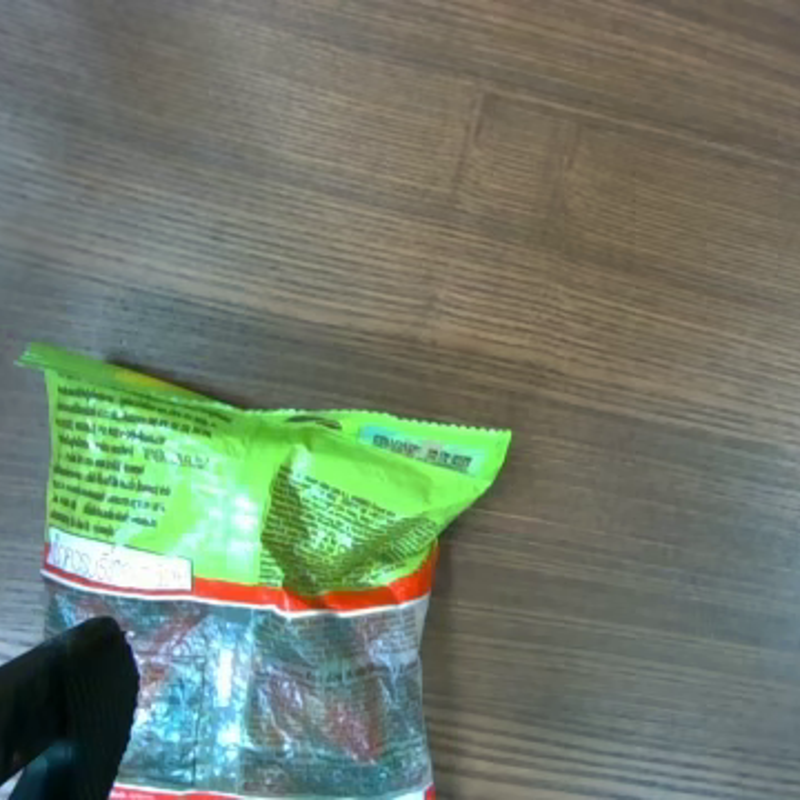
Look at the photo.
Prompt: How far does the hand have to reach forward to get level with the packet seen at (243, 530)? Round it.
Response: 10 centimetres

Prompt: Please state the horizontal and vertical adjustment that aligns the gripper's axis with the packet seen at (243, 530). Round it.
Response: 7 centimetres left; 5 centimetres down

